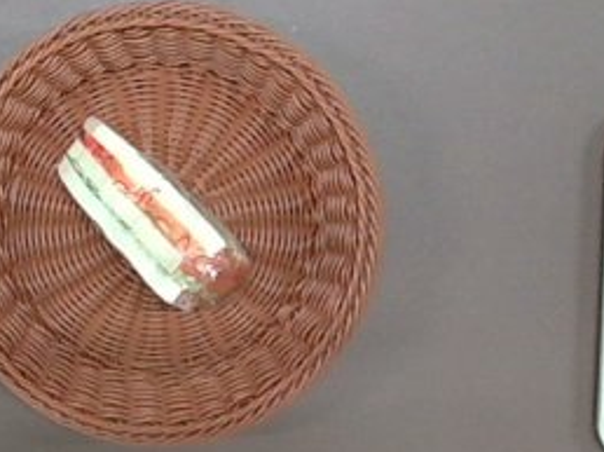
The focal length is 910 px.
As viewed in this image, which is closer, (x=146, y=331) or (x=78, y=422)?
(x=78, y=422)

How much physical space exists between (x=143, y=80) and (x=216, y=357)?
0.191m

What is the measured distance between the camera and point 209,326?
61.6cm

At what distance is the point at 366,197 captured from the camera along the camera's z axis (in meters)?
0.585

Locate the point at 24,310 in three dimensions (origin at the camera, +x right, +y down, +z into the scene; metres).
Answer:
(-0.185, 0.056, 0.585)

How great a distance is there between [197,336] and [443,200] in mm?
194

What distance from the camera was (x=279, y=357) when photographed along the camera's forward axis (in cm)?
60.2

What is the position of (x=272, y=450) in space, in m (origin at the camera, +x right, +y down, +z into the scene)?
(-0.022, 0.161, 0.649)

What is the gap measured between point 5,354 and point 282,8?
0.960ft

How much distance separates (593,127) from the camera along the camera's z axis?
0.665 metres

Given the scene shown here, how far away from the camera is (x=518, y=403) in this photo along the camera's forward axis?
0.680 meters

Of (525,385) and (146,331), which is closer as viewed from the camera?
(146,331)

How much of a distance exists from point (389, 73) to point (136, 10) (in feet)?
0.595

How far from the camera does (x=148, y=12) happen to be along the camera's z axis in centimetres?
55.8

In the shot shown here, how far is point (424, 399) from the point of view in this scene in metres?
0.667

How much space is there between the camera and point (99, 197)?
0.553m

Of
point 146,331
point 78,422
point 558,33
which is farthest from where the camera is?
point 558,33

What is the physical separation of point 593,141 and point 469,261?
4.56 inches

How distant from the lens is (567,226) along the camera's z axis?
0.671 m

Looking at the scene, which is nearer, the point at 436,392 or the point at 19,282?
the point at 19,282

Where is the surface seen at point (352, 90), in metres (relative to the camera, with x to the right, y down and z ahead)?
(0.032, -0.091, 0.634)

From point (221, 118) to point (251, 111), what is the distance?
21 mm

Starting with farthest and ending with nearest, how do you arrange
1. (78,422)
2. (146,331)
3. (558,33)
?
(558,33)
(146,331)
(78,422)
